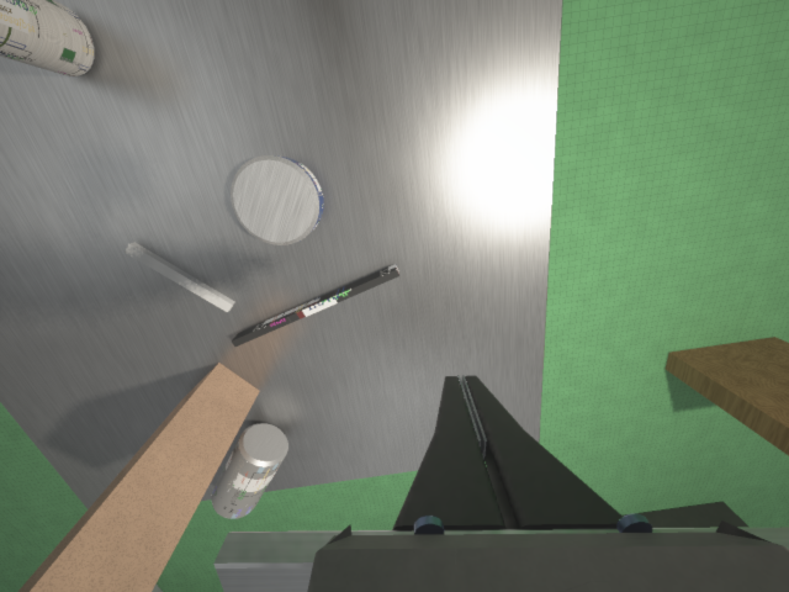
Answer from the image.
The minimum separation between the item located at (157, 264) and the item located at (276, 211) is 9.7cm.
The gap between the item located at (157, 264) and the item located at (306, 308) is 3.1cm.
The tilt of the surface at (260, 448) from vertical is 0 degrees.
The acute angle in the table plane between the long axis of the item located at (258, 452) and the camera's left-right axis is 60 degrees.
